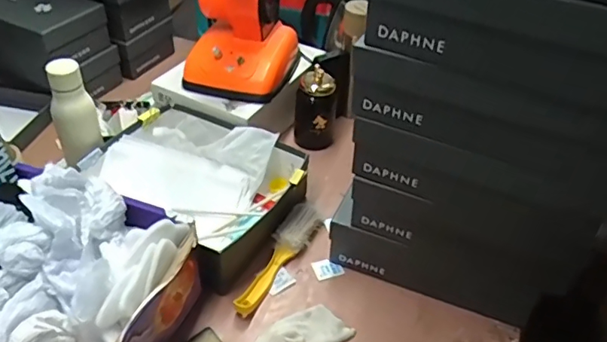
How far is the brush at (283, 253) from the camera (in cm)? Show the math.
Edge pixels: (315, 207), (235, 309)
True size parallel to the image plane ≈ 20.0 cm
Size in pixels = sqrt((315 - 235)^2 + (309 - 207)^2) = 130 px
Focal length ≈ 530 px
Distance = focal length * true size / size in pixels = 530 * 20.0 / 130 = 81.5 cm
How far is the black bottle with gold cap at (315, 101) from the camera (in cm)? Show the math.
Edge pixels: (318, 63), (311, 150)
True size parallel to the image plane ≈ 16.5 cm
Size in pixels = sqrt((318 - 311)^2 + (150 - 63)^2) = 87 px
Distance = focal length * true size / size in pixels = 530 * 16.5 / 87 = 100.5 cm
